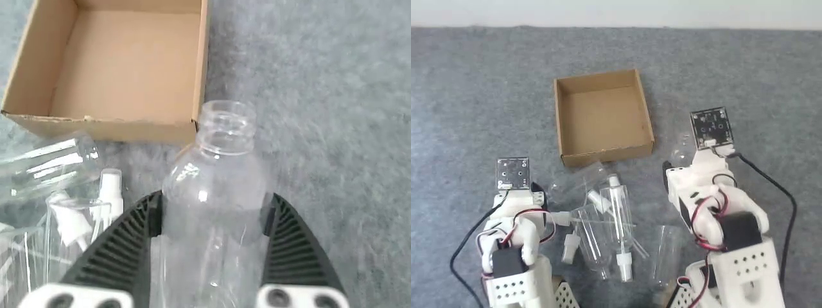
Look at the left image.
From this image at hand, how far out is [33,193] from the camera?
0.254 meters

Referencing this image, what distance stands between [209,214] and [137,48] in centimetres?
25.0

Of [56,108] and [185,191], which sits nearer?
[185,191]

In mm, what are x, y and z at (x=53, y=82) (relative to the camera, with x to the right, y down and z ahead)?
(-157, -72, 290)

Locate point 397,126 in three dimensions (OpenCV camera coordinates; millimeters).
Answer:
(170, -26, 267)

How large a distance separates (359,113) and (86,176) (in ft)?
0.845

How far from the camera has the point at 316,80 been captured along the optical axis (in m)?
0.288

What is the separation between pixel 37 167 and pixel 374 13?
37.6cm

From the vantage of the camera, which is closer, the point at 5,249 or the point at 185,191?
the point at 185,191

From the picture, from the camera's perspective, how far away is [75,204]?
240mm

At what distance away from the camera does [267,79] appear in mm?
291

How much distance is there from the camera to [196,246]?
12.6cm

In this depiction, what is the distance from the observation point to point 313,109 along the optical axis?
0.906 feet

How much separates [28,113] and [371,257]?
1.031 ft

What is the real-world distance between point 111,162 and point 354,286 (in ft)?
0.744

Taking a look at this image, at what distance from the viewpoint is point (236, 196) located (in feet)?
0.398

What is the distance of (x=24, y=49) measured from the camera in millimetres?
248

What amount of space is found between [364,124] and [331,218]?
96 mm

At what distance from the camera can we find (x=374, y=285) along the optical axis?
0.737 ft

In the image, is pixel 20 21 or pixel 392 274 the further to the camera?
pixel 20 21

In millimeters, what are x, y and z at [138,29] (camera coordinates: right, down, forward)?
(-81, -139, 322)

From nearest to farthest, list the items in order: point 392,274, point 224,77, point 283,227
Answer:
point 283,227
point 392,274
point 224,77

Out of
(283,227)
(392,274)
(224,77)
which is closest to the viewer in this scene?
(283,227)
